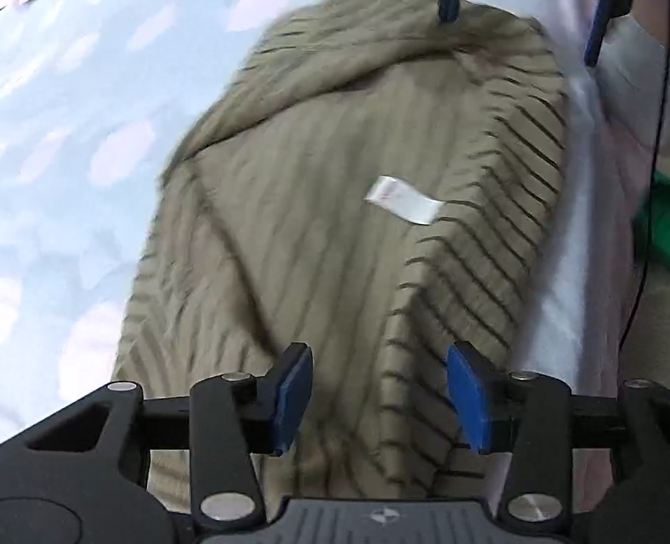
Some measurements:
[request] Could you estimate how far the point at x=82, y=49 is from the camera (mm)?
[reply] about 579 millimeters
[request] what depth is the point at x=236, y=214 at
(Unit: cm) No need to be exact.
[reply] about 26 centimeters
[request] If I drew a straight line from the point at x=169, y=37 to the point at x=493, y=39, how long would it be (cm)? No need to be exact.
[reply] about 36 centimeters
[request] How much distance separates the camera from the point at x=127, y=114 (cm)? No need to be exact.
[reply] about 45 centimeters
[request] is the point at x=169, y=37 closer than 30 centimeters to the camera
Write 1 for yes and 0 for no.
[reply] 0
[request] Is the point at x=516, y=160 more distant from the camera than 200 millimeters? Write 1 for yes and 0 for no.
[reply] 1
